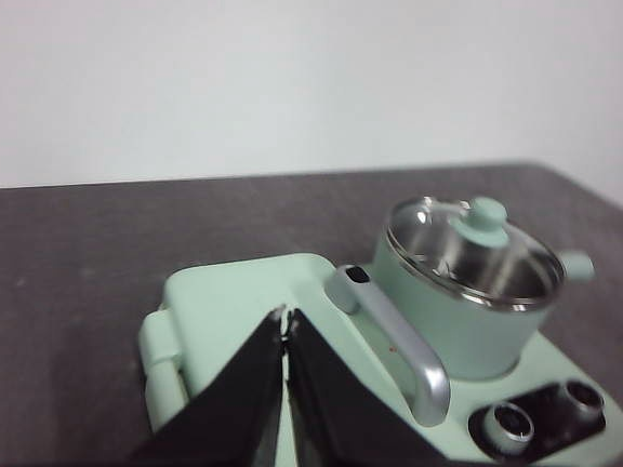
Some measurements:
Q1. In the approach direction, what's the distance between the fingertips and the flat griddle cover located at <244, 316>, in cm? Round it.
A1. 24 centimeters

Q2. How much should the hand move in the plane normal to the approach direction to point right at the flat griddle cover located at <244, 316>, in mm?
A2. 34 millimeters left / 151 millimeters down

